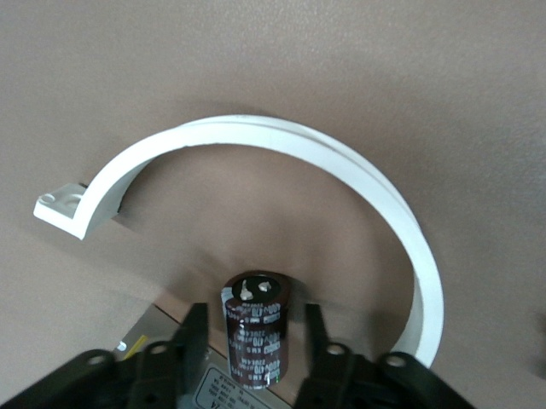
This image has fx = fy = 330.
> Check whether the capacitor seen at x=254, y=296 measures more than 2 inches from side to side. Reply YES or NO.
NO.
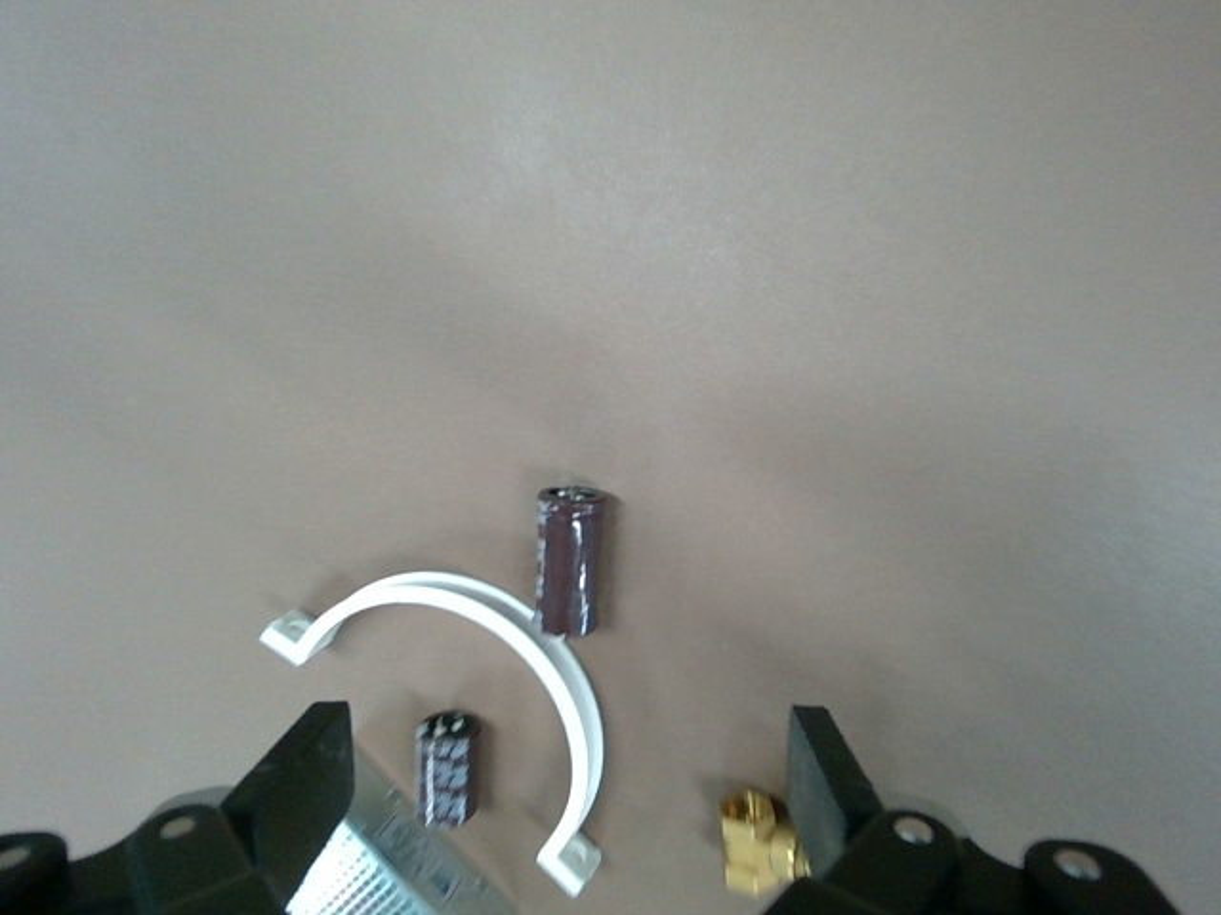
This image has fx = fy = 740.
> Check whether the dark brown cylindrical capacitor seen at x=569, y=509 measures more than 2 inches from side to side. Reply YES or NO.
NO.
